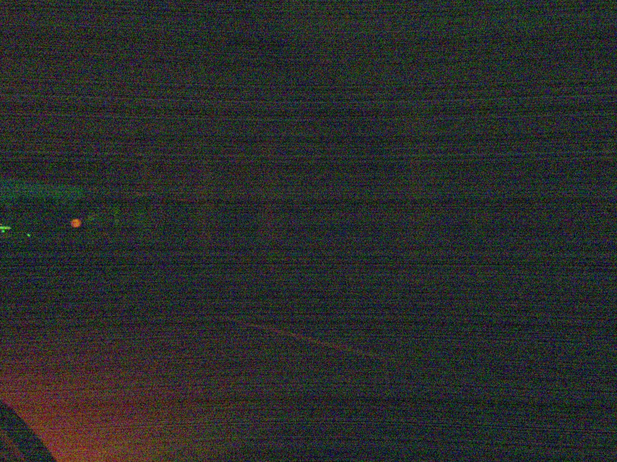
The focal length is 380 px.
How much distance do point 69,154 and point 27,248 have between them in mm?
27082

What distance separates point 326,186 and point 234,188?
701 centimetres

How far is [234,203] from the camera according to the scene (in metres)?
37.3

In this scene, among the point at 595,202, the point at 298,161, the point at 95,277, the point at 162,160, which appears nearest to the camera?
the point at 95,277

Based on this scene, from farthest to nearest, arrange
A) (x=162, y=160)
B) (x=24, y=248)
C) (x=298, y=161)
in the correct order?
(x=24, y=248)
(x=298, y=161)
(x=162, y=160)

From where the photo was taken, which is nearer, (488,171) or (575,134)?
(575,134)

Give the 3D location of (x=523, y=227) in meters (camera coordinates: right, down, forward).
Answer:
(16.31, -0.24, 28.86)

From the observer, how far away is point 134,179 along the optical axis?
78.6 ft

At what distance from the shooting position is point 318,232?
43.4m

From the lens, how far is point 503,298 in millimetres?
8167

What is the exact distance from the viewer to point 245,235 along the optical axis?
5019cm

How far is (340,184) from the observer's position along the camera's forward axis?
96.9ft

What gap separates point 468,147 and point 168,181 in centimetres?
1598

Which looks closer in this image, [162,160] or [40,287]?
[40,287]

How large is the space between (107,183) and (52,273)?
11877mm

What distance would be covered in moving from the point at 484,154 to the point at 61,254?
29954 millimetres

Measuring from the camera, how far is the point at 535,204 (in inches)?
1203

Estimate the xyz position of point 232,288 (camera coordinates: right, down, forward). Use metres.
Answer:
(-2.08, 1.53, 10.56)

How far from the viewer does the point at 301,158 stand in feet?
66.9

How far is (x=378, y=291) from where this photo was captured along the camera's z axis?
946 cm

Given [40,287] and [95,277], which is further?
[95,277]

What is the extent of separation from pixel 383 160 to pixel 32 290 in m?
19.1

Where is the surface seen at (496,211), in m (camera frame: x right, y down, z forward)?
(16.13, -1.65, 32.61)
